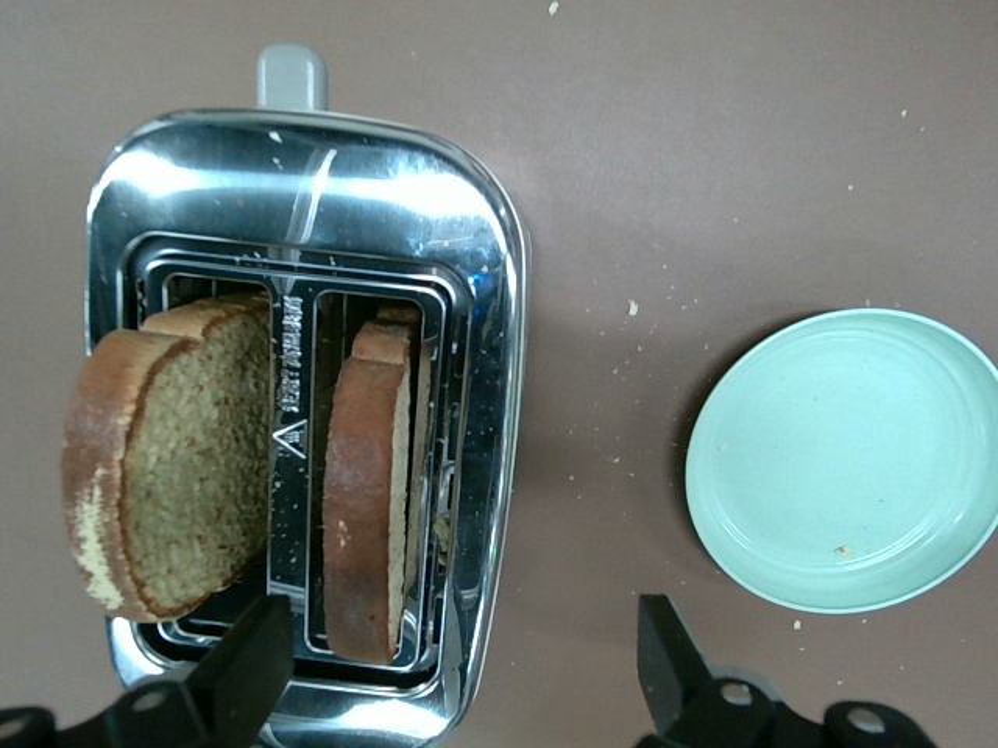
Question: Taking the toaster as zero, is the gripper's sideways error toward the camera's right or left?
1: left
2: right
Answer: 2

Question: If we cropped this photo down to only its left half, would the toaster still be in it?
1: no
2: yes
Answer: 2

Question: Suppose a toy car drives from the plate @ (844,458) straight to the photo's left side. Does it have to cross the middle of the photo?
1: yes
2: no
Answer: 1

